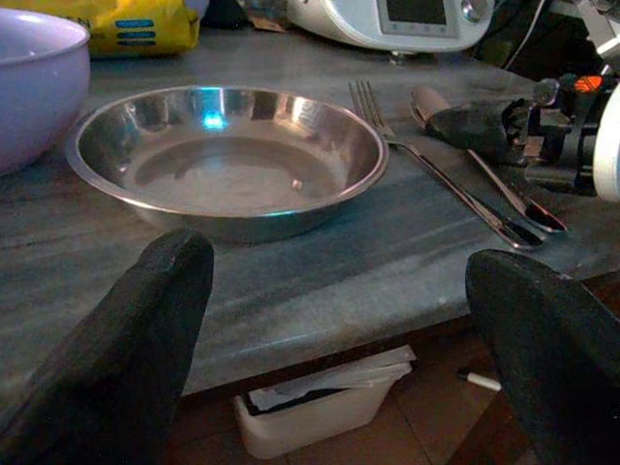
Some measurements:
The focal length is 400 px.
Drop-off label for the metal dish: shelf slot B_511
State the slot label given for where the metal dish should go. The metal dish should go to slot B_511.
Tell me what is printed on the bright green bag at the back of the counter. The bag at the back is yellow, not green, and its printing is too cut off to read in full.
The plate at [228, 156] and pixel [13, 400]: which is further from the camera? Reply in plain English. The plate at [228, 156] is further.
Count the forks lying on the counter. One fork
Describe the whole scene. A shallow round metal dish sits on a grey streaked countertop, with metal cutlery to its right and part of a light purple bowl to its left. A yellow bag and a white device with a screen are at the back, and part of another robotic device reaches in from the right. Below the counter edge, a white container holding papers stands on a tiled floor.
